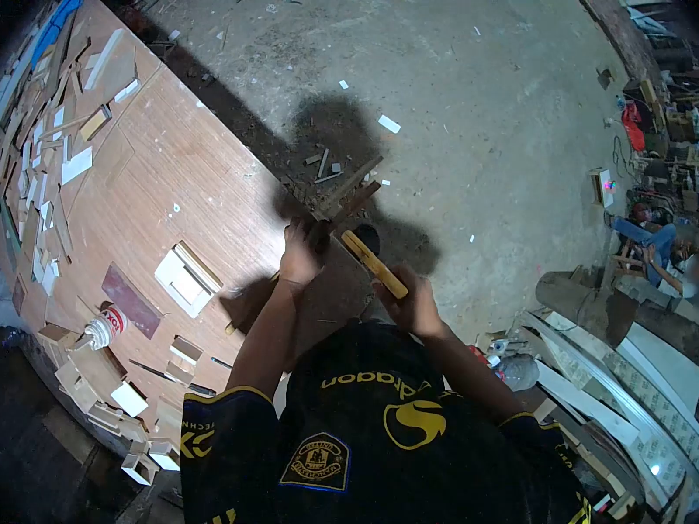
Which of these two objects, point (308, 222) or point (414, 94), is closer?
point (308, 222)

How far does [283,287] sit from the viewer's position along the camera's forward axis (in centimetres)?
49.9

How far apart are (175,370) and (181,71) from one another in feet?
4.808

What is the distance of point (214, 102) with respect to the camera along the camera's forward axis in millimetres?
1084

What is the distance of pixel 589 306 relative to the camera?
1.178 metres

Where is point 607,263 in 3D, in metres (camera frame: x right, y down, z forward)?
(2.540, -0.014, 1.731)

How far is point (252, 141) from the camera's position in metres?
1.182

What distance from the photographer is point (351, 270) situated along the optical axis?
1.966 feet

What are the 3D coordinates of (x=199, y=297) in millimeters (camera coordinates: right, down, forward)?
(-328, 76, 518)

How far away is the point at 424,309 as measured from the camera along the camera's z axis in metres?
0.384

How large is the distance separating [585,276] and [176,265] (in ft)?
8.940

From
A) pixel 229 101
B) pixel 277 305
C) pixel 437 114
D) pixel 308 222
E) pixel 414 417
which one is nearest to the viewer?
pixel 414 417

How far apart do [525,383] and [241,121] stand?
8.094ft

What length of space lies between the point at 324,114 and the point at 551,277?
1.982m

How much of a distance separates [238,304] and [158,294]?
223mm

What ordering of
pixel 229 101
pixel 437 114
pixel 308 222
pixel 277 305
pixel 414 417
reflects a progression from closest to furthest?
pixel 414 417 → pixel 277 305 → pixel 308 222 → pixel 229 101 → pixel 437 114

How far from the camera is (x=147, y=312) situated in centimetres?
52.6

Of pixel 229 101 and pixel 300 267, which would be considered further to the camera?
pixel 229 101

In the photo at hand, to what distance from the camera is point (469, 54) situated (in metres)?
1.121

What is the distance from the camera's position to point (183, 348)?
1.816 feet

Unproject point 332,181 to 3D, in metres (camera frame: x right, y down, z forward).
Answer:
(-0.084, -0.384, 1.250)

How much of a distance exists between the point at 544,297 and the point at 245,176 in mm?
2098
